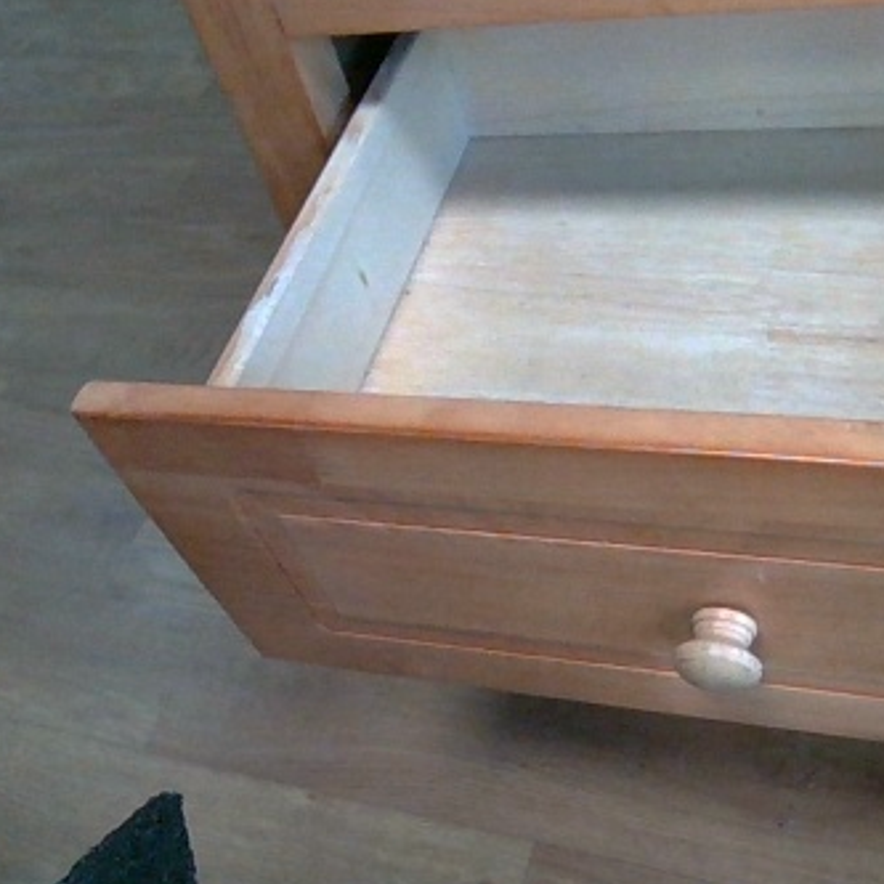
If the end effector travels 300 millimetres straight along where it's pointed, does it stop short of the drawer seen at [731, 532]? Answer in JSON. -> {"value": false}
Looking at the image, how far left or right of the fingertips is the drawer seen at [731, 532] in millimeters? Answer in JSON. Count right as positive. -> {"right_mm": 44}
